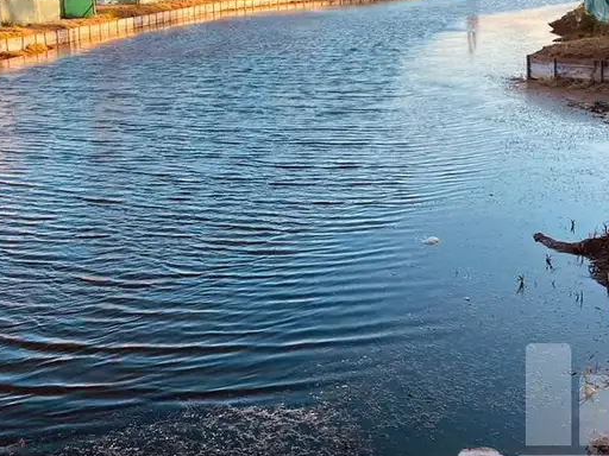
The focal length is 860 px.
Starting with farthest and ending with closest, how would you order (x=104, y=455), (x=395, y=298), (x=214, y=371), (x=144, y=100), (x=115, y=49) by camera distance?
1. (x=115, y=49)
2. (x=144, y=100)
3. (x=395, y=298)
4. (x=214, y=371)
5. (x=104, y=455)

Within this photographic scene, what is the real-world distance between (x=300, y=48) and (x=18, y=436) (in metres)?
31.5

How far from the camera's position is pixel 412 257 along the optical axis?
10.7m

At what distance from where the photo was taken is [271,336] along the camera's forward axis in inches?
338

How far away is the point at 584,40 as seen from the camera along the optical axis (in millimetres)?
27325

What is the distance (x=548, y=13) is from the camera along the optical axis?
2050 inches

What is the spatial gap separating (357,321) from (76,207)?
5950 mm

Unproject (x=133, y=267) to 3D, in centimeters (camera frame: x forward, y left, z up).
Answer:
(1050, 209, -48)

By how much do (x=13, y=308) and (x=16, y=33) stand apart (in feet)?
97.6

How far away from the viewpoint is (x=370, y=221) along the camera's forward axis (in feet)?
39.5

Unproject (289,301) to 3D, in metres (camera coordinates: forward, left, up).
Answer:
(9.40, 0.17, -0.78)

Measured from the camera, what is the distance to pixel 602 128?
17.9 meters

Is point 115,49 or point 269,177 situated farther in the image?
point 115,49

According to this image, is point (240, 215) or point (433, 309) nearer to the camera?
point (433, 309)

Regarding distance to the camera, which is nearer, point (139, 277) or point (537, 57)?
point (139, 277)

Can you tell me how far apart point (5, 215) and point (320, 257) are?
16.8ft

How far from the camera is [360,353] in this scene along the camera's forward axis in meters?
8.28

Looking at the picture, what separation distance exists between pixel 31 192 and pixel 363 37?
29.5 meters

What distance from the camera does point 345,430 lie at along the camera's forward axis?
6.97 metres

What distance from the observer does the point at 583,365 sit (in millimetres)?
8079

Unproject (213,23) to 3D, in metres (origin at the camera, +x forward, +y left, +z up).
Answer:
(52.70, 5.71, 12.86)

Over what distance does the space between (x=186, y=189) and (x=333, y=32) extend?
3182 centimetres

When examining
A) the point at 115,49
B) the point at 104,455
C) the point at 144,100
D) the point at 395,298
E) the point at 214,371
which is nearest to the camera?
the point at 104,455
